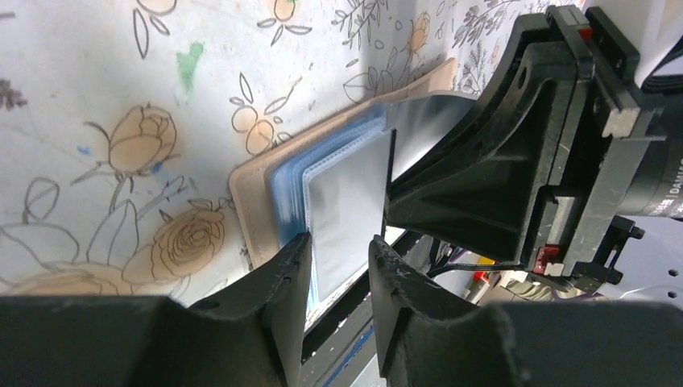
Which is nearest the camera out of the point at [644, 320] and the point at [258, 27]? point at [644, 320]
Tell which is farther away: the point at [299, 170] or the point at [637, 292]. point at [637, 292]
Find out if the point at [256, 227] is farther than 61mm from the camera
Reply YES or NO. YES.
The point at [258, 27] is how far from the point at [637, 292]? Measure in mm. 368
